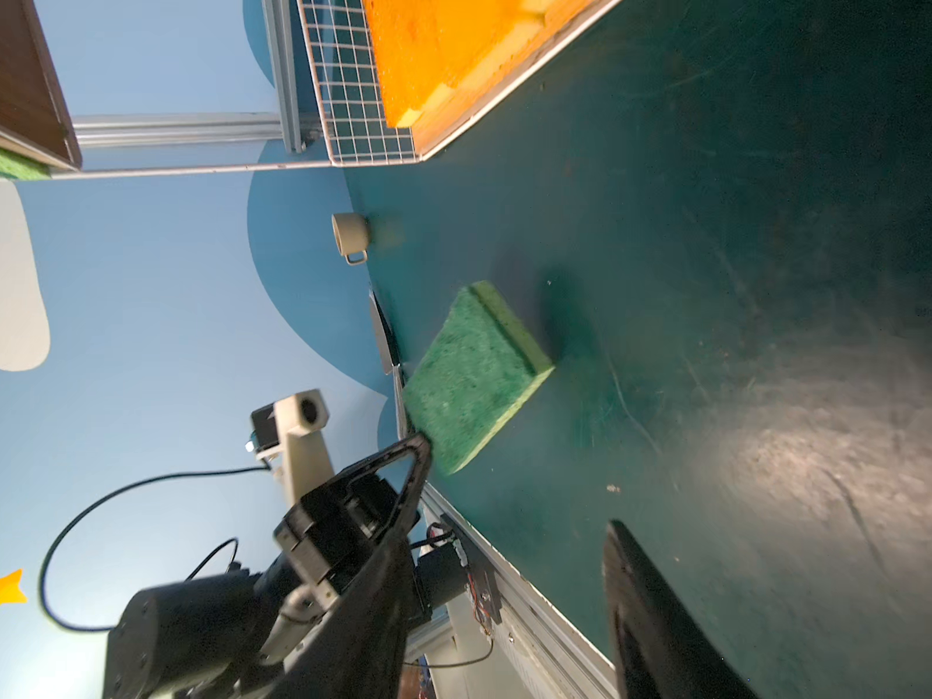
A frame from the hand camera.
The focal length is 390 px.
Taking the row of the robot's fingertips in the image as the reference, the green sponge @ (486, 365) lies above it.
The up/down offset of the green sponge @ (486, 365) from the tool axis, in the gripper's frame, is 4 cm down.
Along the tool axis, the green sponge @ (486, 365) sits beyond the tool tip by 15 cm.
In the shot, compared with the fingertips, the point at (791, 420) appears higher.
